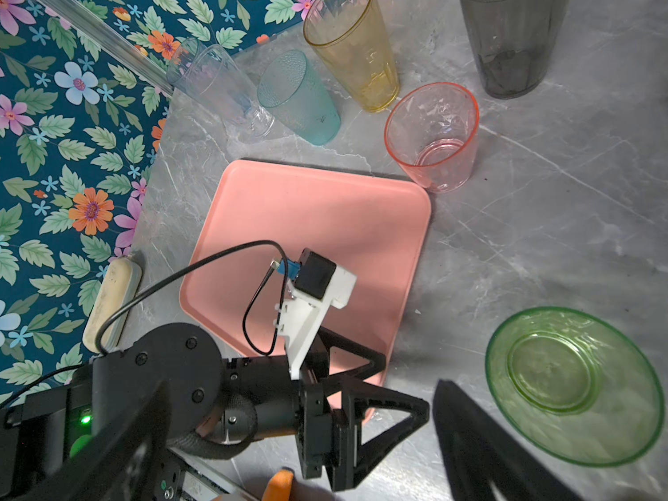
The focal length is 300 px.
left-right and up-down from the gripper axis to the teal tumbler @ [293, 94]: Left: 0.1 inches and up: 2.4 inches.
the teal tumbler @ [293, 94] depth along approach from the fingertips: 12.8 inches.
